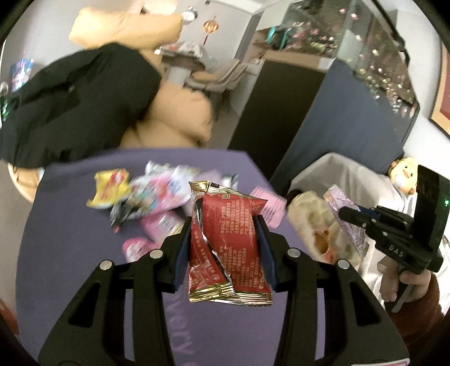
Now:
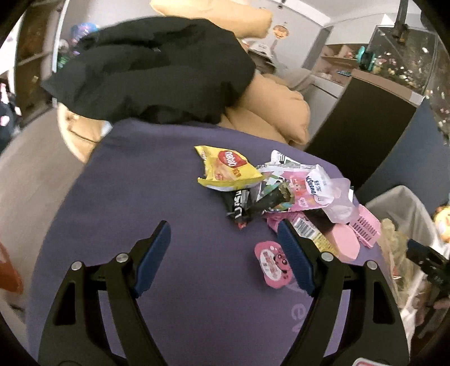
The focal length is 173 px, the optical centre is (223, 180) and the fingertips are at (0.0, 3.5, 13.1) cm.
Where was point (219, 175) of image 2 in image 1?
[104, 195]
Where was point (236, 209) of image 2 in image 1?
[111, 220]
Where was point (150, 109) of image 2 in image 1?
[63, 152]
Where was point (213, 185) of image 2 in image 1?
[97, 205]
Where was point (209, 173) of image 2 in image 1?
[96, 196]
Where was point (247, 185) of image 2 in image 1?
[119, 200]
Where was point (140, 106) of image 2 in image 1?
[57, 152]
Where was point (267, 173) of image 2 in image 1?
[137, 185]
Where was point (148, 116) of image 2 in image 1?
[65, 157]
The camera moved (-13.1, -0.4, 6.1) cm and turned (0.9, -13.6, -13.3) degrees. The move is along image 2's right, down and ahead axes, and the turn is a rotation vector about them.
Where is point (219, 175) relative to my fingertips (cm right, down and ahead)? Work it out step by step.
Match in image 1: (104, 195)
Lens distortion: too large to triangulate
Depth ≈ 20.5 cm
Right of the camera = (x - centre x) * depth / focal length = (219 - 223) * 20.5 / 173 = -0.5 cm
Down from the camera = (y - centre y) * depth / focal length = (175 - 180) * 20.5 / 173 = -0.6 cm
Offset = (right, down, depth) - fingertips = (-0.5, -0.6, 20.5) - (0.0, 3.5, 13.1) = (-0.5, -4.1, 7.4) cm
Is that point where the fingertips would close? no
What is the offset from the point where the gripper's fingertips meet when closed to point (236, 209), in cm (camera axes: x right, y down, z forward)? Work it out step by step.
Match in image 1: (111, 220)
Lens distortion: too large to triangulate
Depth ≈ 18.0 cm
Right of the camera ≈ 1.5 cm
Down from the camera ≈ 3.1 cm
Offset = (right, down, depth) - fingertips = (1.5, 3.1, 18.0) - (0.0, 3.5, 13.1) = (1.5, -0.4, 4.9) cm
Is that point where the fingertips would close? no
